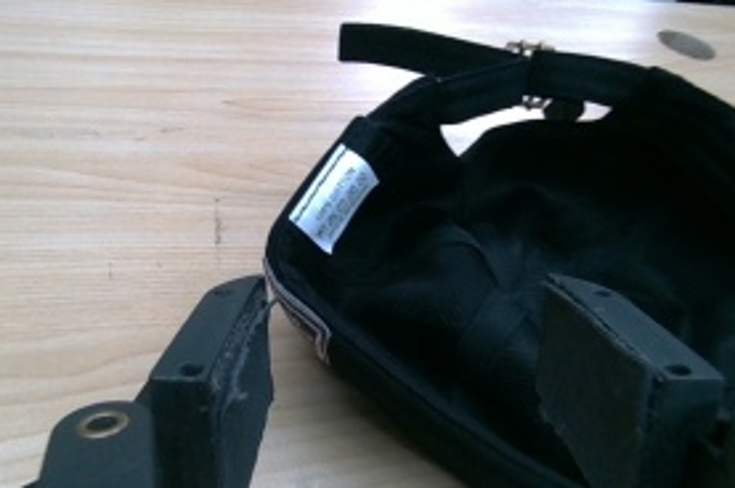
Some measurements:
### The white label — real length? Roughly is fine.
0.03 m

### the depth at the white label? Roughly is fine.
0.18 m

